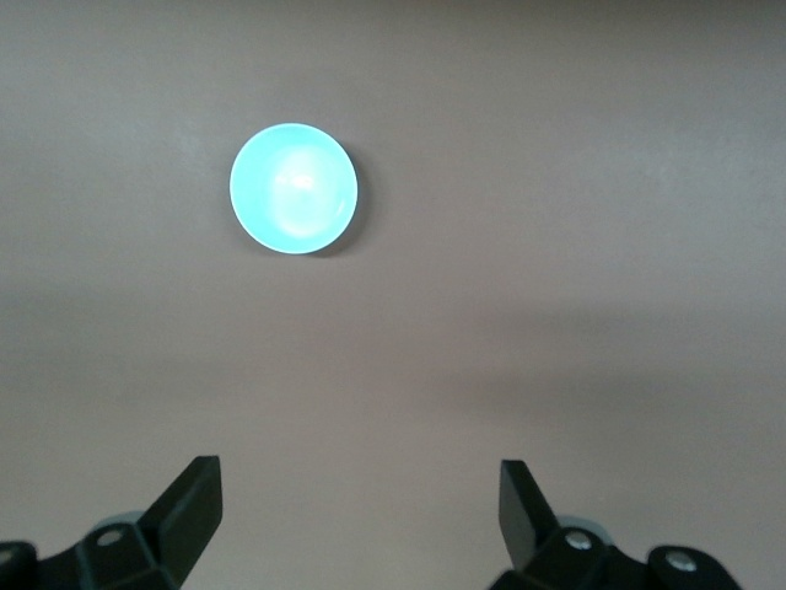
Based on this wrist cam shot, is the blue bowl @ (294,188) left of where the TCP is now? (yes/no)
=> Yes.
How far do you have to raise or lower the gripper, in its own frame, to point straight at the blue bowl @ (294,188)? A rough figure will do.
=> 0.13 metres up.
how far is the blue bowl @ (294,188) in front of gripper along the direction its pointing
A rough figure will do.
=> About 0.34 metres.
